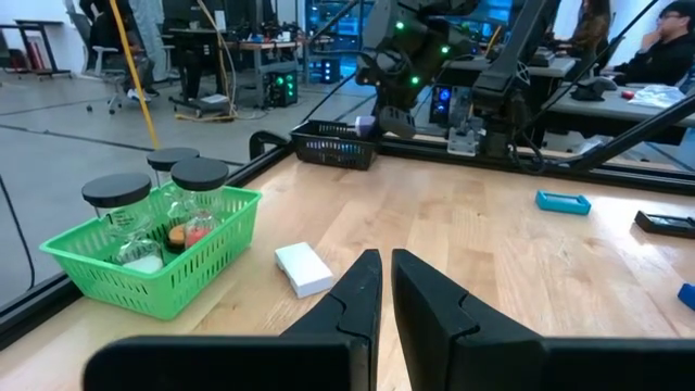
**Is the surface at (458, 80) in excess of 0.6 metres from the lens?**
yes

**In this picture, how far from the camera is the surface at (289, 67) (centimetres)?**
420.3 centimetres

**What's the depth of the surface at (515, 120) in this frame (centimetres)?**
59.9 centimetres

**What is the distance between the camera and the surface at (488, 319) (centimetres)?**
6.3 centimetres

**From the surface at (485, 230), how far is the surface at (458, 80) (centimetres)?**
68.3 centimetres

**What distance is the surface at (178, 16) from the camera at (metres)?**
3.612 metres

